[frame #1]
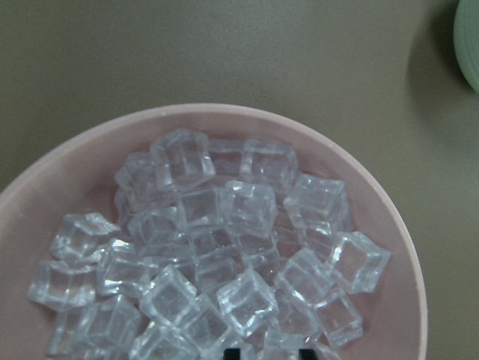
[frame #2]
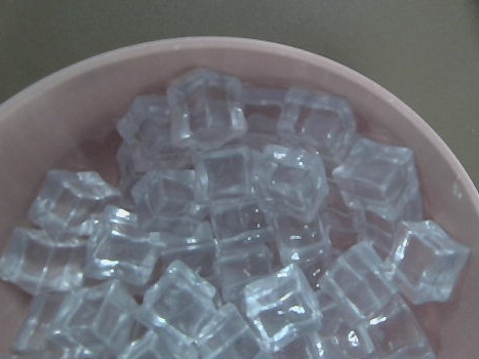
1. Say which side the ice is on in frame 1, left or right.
right
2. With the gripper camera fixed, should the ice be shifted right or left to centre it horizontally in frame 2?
left
